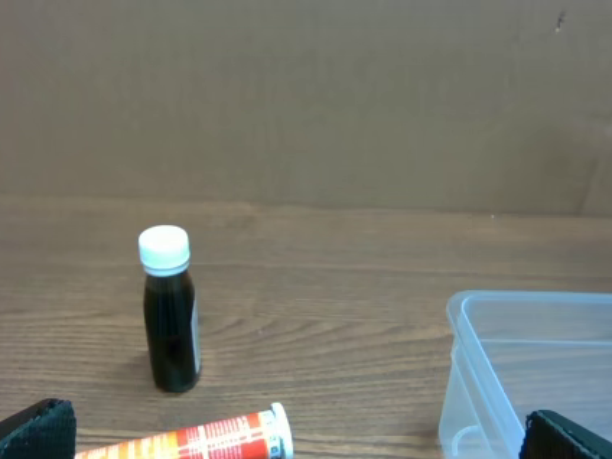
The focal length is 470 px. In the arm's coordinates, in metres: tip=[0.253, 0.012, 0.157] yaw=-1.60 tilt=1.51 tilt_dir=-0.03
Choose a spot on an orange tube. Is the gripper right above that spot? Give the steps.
Orange tube: pixel (181, 451)
Going straight down, the gripper lands: below the image
Error right in the image ≈ -0.055 m
Error up in the image ≈ 0.104 m
Image right, in the arm's axes = (cos(yaw), sin(yaw)) = (cos(-1.60), sin(-1.60)) = (-0.029, -1.000)
Image up, in the arm's axes = (-sin(yaw), cos(yaw)) = (1.000, -0.029)
Move = error right × image right + error up × image up = -0.055 × (-0.029, -1.000) + 0.104 × (1.000, -0.029) = (0.106, 0.052) m
Goal = tip + move = (0.253, 0.012) + (0.106, 0.052) = (0.359, 0.064) m
Length of the move = √(0.106² + 0.052²) = 0.118 m
Lined up (within 0.02 m)? 0.118 ≥ 0.02, so no
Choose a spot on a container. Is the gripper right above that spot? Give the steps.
Container: pixel (478, 377)
Going straight down, the gripper lands: below the image
Error right in the image ≈ 0.086 m
Error up in the image ≈ 0.093 m
Image right, in the arm's axes = (cos(yaw), sin(yaw)) = (cos(-1.60), sin(-1.60)) = (-0.029, -1.000)
Image up, in the arm's axes = (-sin(yaw), cos(yaw)) = (1.000, -0.029)
Move = error right × image right + error up × image up = 0.086 × (-0.029, -1.000) + 0.093 × (1.000, -0.029) = (0.091, -0.089) m
Goal = tip + move = (0.253, 0.012) + (0.091, -0.089) = (0.344, -0.077) m
Length of the move = √(0.091² + (-0.089)²) = 0.127 m
Lined up (within 0.02 m)? 0.127 ≥ 0.02, so no
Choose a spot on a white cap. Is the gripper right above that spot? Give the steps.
White cap: pixel (165, 250)
Going straight down, the gripper lands: below the image
Error right in the image ≈ -0.075 m
Error up in the image ≈ 0.181 m
Image right, in the arm's axes = (cos(yaw), sin(yaw)) = (cos(-1.60), sin(-1.60)) = (-0.029, -1.000)
Image up, in the arm's axes = (-sin(yaw), cos(yaw)) = (1.000, -0.029)
Move = error right × image right + error up × image up = -0.075 × (-0.029, -1.000) + 0.181 × (1.000, -0.029) = (0.183, 0.070) m
Goal = tip + move = (0.253, 0.012) + (0.183, 0.070) = (0.436, 0.082) m
Length of the move = √(0.183² + 0.070²) = 0.196 m
Lined up (within 0.02 m)? 0.196 ≥ 0.02, so no
